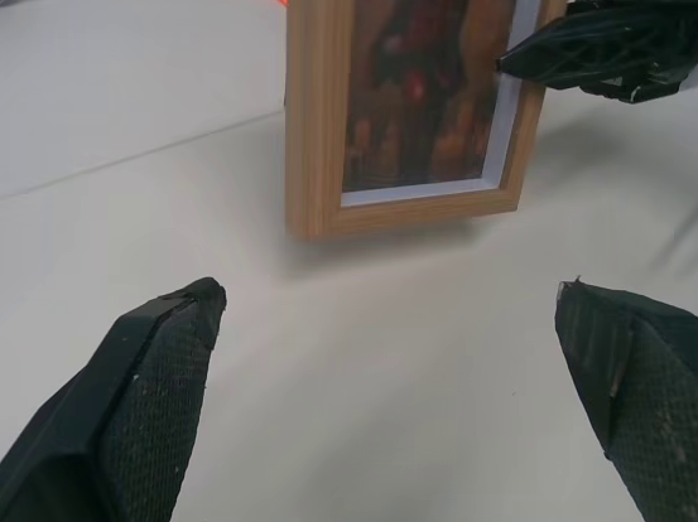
Prompt: how much farther is the point at x=524, y=17 compared to the point at x=140, y=387
A. 64.2 centimetres B. 6.8 centimetres C. 14.4 centimetres D. 30.3 centimetres
Response: C

Prompt: What's the distance to the point at x=433, y=14 from the camera position?
A. 58.1 centimetres B. 99.9 centimetres C. 19.6 centimetres D. 33.8 centimetres
Response: C

Prompt: Which one is closer to the lens, the point at x=143, y=462 or the point at x=500, y=114, in this image?
A. the point at x=500, y=114 B. the point at x=143, y=462
Response: B

Prompt: The point at x=433, y=14 to the point at x=524, y=17, how far?
A. 2.1 centimetres B. 4.4 centimetres
Response: B

Prompt: Estimate how far the point at x=427, y=110 lies from the point at x=500, y=114 in the physical scene.
A. 7.9 centimetres B. 4.0 centimetres
Response: B

Prompt: Estimate the camera's range to the point at x=508, y=98.
A. 16.2 centimetres B. 22.9 centimetres
Response: B

Prompt: What's the distance to the point at x=427, y=110 from the camera position?
A. 14.7 centimetres B. 21.8 centimetres
Response: B

